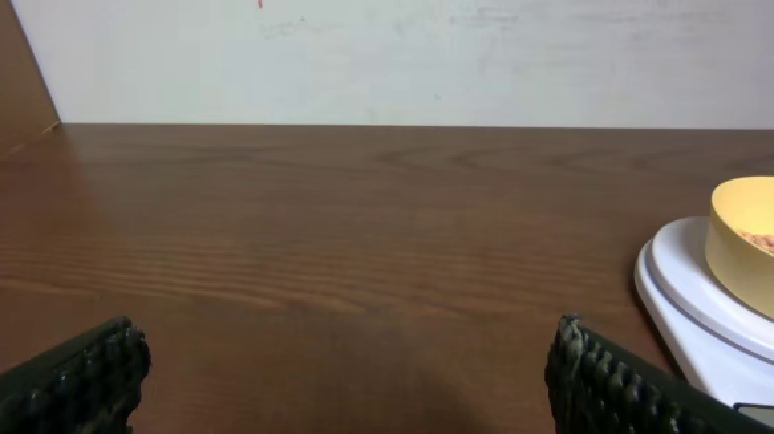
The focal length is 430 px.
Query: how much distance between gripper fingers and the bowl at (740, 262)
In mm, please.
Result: approximately 270 millimetres
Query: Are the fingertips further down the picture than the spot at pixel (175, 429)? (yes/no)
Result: no
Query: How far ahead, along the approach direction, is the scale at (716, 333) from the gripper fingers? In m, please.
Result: approximately 0.121 metres
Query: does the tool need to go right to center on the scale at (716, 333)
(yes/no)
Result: yes
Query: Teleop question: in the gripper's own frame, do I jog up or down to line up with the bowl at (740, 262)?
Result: down
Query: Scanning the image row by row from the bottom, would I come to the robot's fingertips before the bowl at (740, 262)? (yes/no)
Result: yes
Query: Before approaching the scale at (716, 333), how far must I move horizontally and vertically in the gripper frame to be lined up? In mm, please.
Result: right 217 millimetres, down 113 millimetres
